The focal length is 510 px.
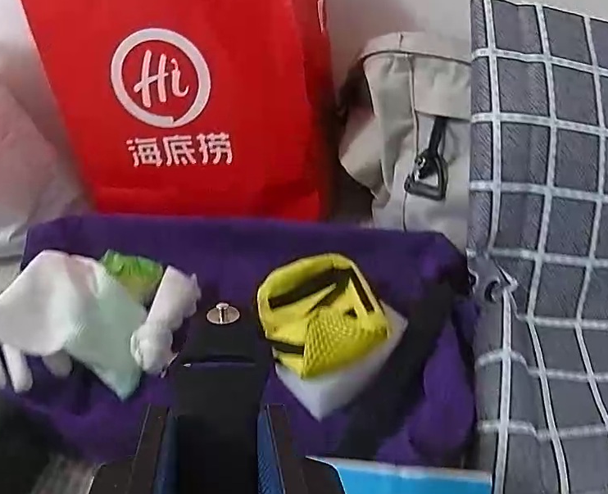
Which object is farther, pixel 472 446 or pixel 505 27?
pixel 505 27

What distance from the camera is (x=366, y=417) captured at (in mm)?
279

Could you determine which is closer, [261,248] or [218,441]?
[218,441]

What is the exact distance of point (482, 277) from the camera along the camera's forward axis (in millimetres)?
308

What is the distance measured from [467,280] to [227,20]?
245 millimetres

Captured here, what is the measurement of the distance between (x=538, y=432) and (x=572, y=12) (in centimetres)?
26.8

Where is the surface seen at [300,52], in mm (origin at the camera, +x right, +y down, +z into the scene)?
(1, -141, 347)

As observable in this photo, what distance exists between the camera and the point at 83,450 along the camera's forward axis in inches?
10.44

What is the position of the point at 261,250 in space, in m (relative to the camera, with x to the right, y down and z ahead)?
(-0.034, 0.003, 0.405)

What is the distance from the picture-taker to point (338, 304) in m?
0.311

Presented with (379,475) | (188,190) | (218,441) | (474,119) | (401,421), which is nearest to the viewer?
(218,441)

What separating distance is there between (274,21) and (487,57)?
0.148 metres

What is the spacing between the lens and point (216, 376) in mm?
124

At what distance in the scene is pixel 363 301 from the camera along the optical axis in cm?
29.9

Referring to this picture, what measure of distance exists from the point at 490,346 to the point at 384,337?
0.069 m

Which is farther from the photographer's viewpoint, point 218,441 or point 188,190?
point 188,190

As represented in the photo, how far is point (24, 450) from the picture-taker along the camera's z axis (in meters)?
0.248

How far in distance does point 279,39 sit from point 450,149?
5.78 inches

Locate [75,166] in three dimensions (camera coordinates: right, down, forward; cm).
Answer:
(-23.1, -8.7, 47.6)

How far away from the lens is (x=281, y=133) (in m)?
0.385

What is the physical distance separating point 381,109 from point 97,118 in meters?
0.237

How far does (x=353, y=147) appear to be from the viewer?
1.346 ft

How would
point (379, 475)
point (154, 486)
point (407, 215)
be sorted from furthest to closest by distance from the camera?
point (407, 215) → point (379, 475) → point (154, 486)
